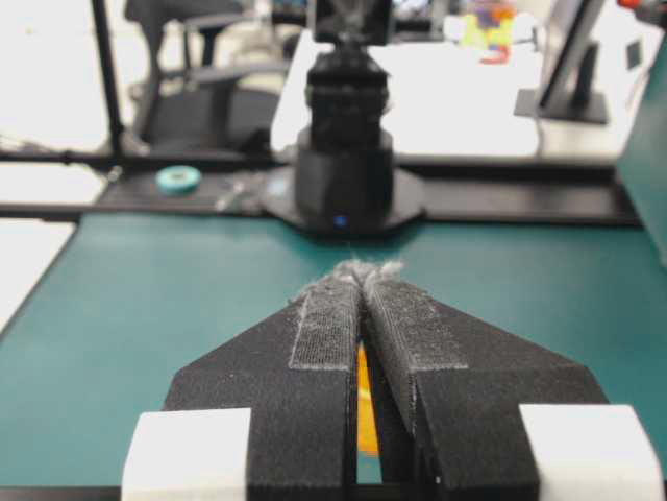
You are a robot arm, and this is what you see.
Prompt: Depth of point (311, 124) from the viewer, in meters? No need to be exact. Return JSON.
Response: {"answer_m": 0.74}

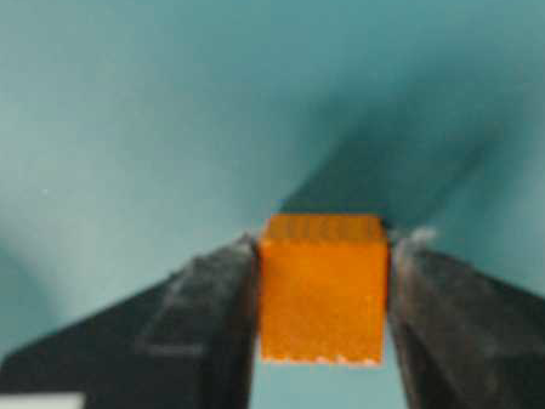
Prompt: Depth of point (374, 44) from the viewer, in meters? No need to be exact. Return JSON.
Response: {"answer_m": 0.14}

